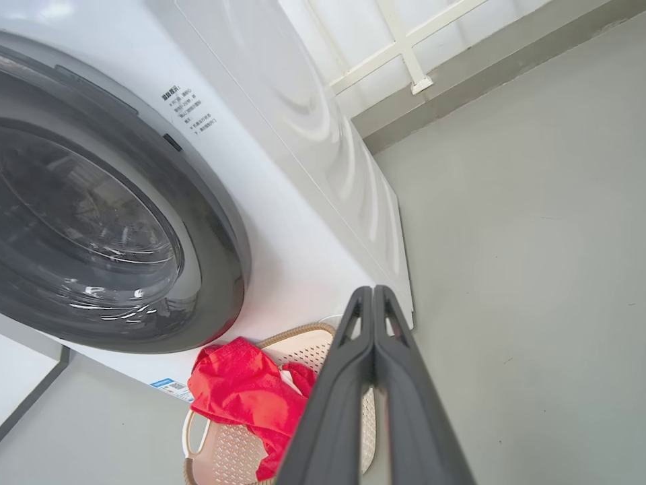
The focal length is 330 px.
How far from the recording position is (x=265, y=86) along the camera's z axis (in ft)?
1.411

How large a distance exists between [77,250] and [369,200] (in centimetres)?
50.9

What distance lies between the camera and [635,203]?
46.1cm

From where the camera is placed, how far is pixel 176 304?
1.661ft

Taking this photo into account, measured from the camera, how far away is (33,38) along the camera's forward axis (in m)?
0.312

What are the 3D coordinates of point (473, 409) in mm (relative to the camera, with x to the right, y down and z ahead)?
(203, 227, 424)

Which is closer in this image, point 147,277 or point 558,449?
point 558,449

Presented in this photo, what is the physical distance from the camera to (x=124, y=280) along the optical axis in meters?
0.583

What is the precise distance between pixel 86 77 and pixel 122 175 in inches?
3.60

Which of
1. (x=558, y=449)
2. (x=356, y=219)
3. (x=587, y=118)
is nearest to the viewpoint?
(x=558, y=449)

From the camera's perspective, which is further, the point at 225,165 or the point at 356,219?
the point at 356,219

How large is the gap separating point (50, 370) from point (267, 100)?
172.3 centimetres

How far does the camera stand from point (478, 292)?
1.778 feet

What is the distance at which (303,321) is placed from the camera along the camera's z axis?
551mm

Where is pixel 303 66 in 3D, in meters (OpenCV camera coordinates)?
(-0.034, -0.323, 0.608)

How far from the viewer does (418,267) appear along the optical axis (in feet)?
2.203

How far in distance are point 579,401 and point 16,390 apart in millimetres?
1968

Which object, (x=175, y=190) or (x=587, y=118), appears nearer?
(x=175, y=190)

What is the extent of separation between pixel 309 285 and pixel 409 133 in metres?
0.828

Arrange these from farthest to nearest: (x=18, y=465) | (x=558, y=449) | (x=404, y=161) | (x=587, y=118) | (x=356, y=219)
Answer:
(x=18, y=465) → (x=404, y=161) → (x=587, y=118) → (x=356, y=219) → (x=558, y=449)

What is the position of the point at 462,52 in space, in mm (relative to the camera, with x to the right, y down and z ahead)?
(508, -693, 1139)

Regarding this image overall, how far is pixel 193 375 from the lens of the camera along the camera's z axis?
61.1cm

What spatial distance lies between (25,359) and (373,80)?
178.1 centimetres
